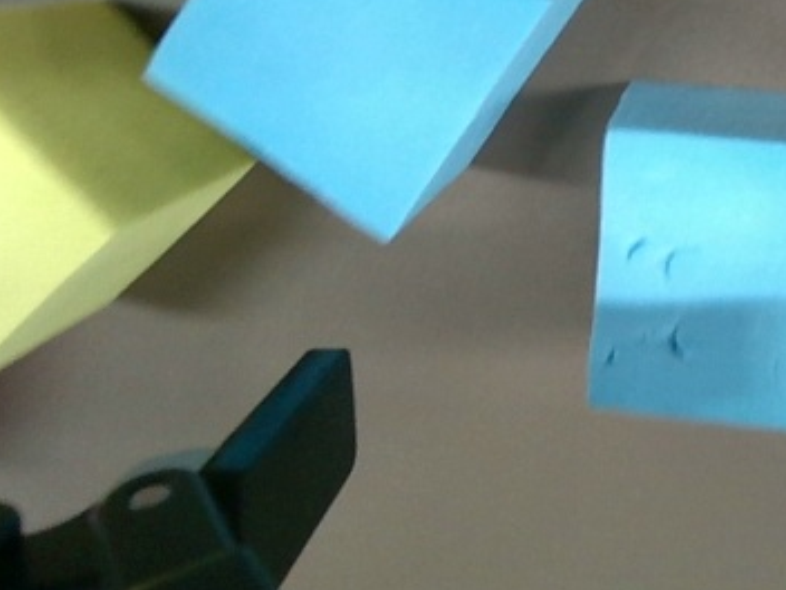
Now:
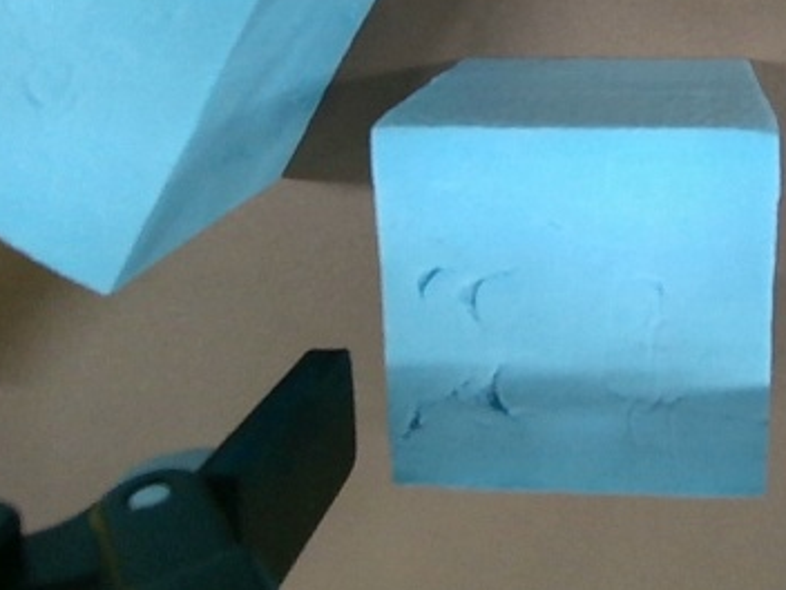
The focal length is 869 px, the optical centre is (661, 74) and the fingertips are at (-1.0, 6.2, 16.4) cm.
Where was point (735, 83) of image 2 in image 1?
out of view
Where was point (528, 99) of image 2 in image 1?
[710, 116]
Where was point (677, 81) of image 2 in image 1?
out of view
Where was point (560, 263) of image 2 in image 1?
[737, 243]
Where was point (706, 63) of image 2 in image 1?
out of view
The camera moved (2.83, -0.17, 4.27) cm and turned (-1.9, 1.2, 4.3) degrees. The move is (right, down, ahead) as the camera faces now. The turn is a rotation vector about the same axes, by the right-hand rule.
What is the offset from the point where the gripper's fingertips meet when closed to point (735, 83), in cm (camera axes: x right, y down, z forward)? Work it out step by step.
In image 1: out of view, so can't triangulate
Estimated depth ≈ 15.8 cm
Right of the camera = (x − centre x) × depth ÷ focal length = (735 − 661) × 15.8 ÷ 869 = 1.3 cm
Down from the camera = (y − centre y) × depth ÷ focal length = (83 − 74) × 15.8 ÷ 869 = 0.2 cm
From the fingertips = (right, down, depth) − fingertips = (1.3, 0.2, 15.8) − (-1.0, 6.2, 16.4) = (2.3, -6.0, -0.6) cm
Between the fingers? no
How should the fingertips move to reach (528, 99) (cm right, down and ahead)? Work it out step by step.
In image 1: (710, 116)
Lens distortion: small
Without the rotation = (710, 116) rotated by (1.9, -1.2, -4.3) degrees = (694, 84)
Shift in x = 694 − 528 = 166 px
Pixels from centre = 694 − 661 = 33 px
Depth = (focal length × move right − pixels from centre × move ahead) ÷ shift = (869 × 2.83 − 33 × 4.27) ÷ 166 = (2459.27 − 140.91) ÷ 166 = 2318.36 ÷ 166 = 14.0 cm
Right of the camera = (x − centre x) × depth ÷ focal length = (528 − 661) × 14.0 ÷ 869 = -2.1 cm
Down from the camera = (y − centre y) × depth ÷ focal length = (99 − 74) × 14.0 ÷ 869 = 0.4 cm
From the fingertips = (right, down, depth) − fingertips = (-2.1, 0.4, 14.0) − (-1.0, 6.2, 16.4) = (-1.1, -5.8, -2.4) cm
Between the fingers? no
